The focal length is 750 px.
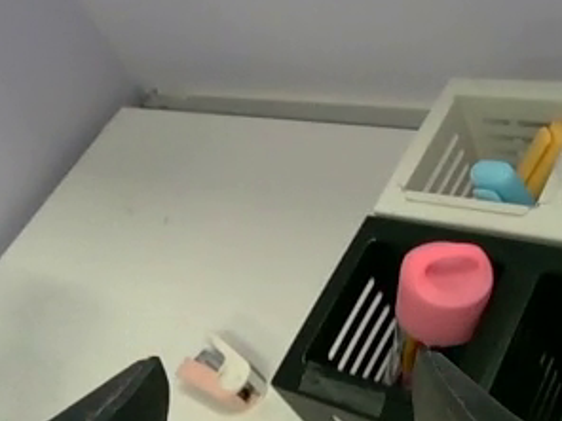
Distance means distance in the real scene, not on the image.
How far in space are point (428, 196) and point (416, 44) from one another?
0.883ft

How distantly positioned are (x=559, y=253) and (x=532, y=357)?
4.9cm

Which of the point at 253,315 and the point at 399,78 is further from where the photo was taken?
the point at 399,78

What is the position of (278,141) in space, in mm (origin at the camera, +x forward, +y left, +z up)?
(701, 2, 63)

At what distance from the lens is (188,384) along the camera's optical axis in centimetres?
54.9

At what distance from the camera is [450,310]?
0.320 metres

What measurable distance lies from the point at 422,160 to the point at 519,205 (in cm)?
6.8

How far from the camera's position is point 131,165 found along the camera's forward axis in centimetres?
77.7

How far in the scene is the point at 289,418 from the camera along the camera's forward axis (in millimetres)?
492

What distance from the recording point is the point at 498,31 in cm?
56.8

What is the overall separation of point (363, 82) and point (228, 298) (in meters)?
0.242

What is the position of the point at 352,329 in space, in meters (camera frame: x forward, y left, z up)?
(0.383, -0.037, -0.061)

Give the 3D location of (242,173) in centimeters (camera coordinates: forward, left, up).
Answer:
(69.0, 3.5, 3.3)

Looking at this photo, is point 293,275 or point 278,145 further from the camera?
point 278,145

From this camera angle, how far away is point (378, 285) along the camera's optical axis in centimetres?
39.4

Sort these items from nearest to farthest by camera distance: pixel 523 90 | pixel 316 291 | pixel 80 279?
pixel 523 90 → pixel 316 291 → pixel 80 279

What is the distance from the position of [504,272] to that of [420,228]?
0.054 metres

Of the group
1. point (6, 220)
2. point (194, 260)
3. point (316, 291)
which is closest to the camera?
point (316, 291)

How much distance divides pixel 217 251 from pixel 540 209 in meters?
0.335

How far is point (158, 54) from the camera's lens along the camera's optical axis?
83.9 cm

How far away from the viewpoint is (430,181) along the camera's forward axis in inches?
16.43

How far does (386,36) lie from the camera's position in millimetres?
634

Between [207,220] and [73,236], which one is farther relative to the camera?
[73,236]
